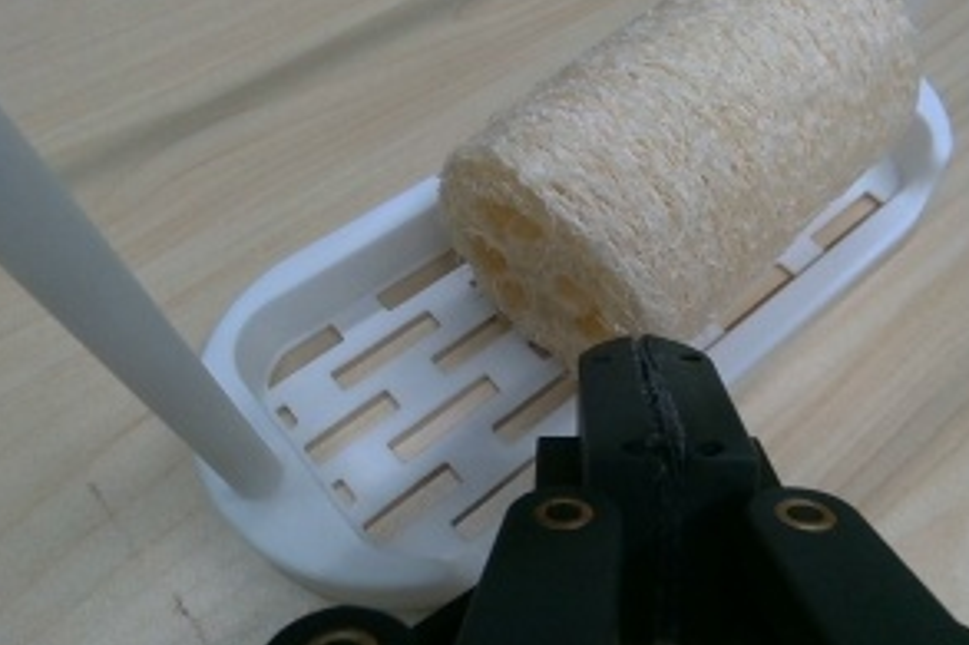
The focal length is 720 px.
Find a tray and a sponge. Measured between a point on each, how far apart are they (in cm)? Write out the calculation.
Tray: pixel (368, 554), depth ≈ 10.3 cm
Sponge: pixel (686, 157), depth ≈ 11.1 cm
Offset across the image ≈ 7.5 cm
Depth offset = 11.1 - 10.3 = 0.8 cm
Distance = √(offset across the image² + depth offset²) = √(7.5² + 0.8²) = 7.5 cm
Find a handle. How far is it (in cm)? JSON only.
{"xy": [57, 269], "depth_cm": 5.8}
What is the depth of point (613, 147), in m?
0.107
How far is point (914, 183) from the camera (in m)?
0.156
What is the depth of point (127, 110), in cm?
16.2
